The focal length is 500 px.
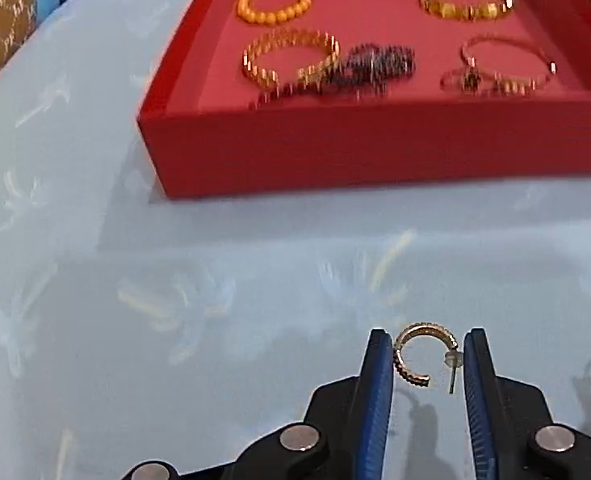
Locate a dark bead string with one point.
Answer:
(374,67)

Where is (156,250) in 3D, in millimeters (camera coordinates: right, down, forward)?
(-62, 5, 215)

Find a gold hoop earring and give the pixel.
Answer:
(418, 364)

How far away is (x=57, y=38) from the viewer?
365 millimetres

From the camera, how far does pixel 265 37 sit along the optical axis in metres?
0.298

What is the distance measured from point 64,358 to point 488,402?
0.552ft

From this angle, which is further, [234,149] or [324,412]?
[234,149]

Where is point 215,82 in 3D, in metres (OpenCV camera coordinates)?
(-0.051, -0.091, 0.284)

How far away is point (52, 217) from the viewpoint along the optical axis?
235mm

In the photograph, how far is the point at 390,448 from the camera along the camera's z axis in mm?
153

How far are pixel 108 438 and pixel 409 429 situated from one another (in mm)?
109

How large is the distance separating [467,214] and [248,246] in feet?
0.313

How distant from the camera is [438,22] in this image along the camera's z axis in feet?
1.020

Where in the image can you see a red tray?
(410, 158)

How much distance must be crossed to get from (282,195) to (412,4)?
0.205m

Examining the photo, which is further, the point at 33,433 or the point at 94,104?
the point at 94,104

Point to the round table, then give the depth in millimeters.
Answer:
[103,304], 201 millimeters

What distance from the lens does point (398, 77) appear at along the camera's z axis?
0.270m

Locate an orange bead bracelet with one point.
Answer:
(274,1)

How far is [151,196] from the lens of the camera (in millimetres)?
235

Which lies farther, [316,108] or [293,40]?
[293,40]

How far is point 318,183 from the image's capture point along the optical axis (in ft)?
0.715
